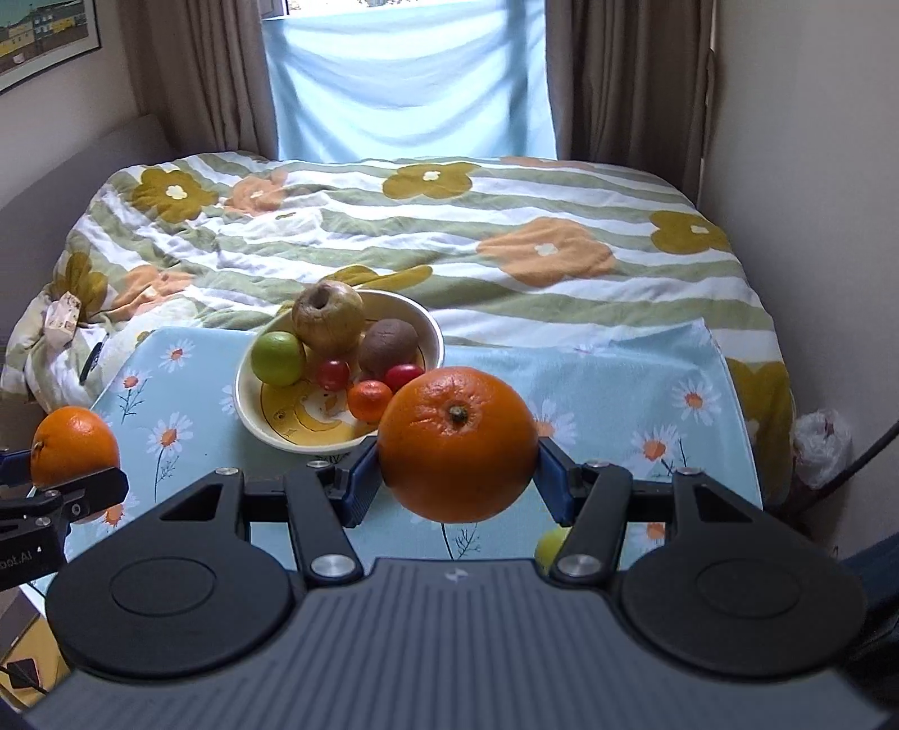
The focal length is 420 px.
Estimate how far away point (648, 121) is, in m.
1.177
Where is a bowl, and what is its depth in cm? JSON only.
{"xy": [298, 419], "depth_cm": 35.2}
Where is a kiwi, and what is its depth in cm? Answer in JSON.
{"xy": [391, 341], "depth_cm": 37.0}
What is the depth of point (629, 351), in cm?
41.3
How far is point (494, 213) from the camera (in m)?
0.986
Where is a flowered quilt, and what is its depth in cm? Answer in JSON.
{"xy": [520, 252], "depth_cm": 85.2}
